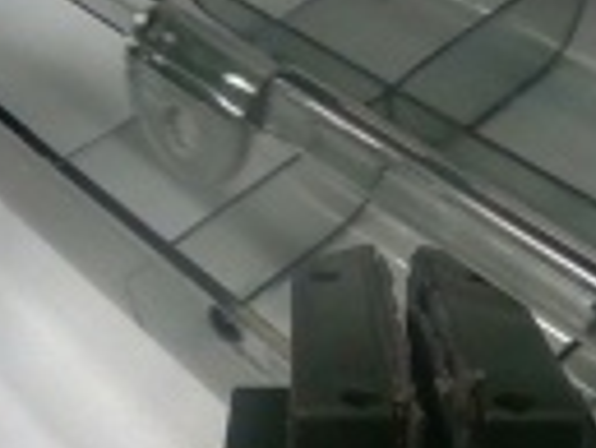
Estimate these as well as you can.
**how far is the surface at [11, 154] from the surface at [478, 127] in real life
A: 96 millimeters
B: 50 millimeters**
A

**If I'm looking through this camera, how far away is the surface at [11, 154]?
A: 170 millimeters
B: 288 millimeters**
A

**How far from the camera would you say the surface at [334, 48] is?
A: 234 millimeters
B: 120 millimeters**
A

